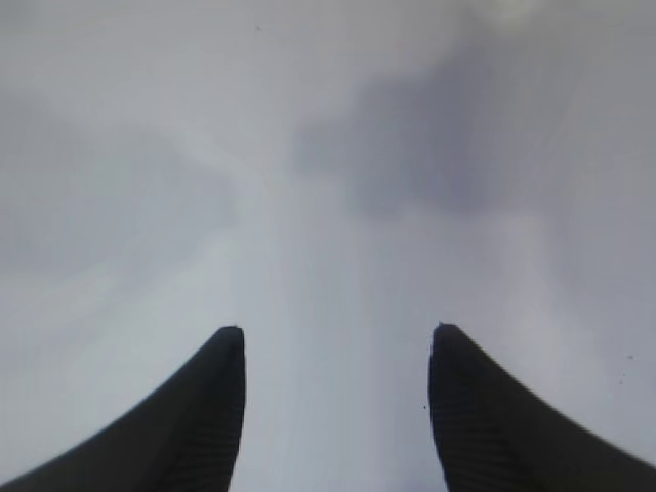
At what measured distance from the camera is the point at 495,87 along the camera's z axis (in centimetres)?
23.9

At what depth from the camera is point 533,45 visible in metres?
0.24

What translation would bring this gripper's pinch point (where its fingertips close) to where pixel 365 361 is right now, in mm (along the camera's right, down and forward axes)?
(16, 32, 123)

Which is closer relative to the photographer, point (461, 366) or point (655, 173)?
point (461, 366)

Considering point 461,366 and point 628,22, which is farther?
point 628,22

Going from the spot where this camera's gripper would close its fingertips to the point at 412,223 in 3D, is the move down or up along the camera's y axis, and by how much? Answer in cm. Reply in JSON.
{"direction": "up", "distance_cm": 3.4}

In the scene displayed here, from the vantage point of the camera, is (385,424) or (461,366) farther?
(385,424)

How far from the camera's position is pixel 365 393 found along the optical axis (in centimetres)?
24.4

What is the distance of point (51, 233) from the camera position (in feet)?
0.76

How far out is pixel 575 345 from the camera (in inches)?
9.82

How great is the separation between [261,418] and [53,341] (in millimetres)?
102

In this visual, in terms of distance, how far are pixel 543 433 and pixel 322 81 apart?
7.50 inches

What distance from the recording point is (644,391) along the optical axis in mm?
253

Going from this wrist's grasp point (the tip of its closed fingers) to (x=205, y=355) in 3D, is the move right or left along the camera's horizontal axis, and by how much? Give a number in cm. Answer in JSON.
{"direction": "left", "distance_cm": 2.7}

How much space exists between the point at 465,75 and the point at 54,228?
20.2cm

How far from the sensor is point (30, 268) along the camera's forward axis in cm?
23.1

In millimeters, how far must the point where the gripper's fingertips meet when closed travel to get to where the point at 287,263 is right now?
121

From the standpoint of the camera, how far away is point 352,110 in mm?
236

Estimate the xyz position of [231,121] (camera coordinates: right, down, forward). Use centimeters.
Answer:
(-4.5, -5.0, 23.3)

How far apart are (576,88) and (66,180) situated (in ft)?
0.79

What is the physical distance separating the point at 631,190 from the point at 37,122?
0.28m

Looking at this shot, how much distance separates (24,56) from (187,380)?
20.2cm

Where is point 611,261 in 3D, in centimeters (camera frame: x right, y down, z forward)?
(13.8, 1.6, 24.8)

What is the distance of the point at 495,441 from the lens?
79mm

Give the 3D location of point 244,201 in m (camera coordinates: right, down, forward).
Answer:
(-0.039, -0.013, 0.235)
